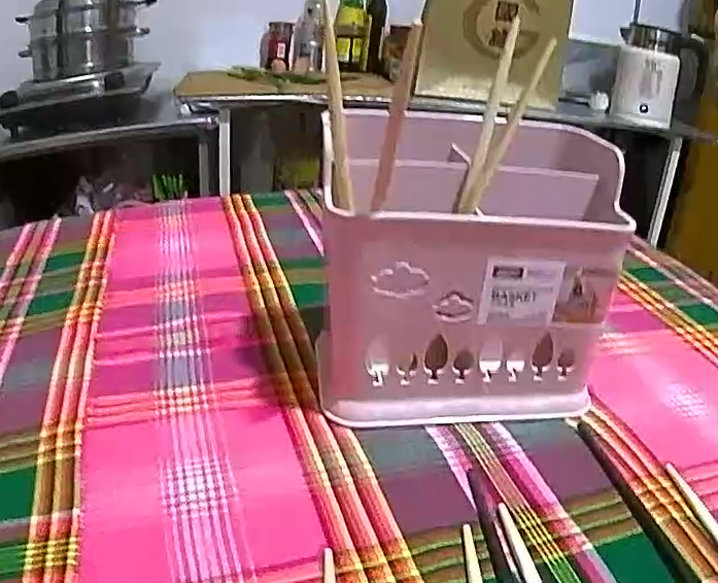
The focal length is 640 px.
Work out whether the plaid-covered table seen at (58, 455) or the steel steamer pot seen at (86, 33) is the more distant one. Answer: the steel steamer pot
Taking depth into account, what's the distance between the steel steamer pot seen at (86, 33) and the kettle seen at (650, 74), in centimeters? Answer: 119.2 centimeters
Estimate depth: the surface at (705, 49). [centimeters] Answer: 124.8 centimeters
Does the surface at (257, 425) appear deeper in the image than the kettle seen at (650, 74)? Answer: no
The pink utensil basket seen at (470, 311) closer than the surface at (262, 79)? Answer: yes
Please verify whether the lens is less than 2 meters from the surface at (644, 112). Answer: yes
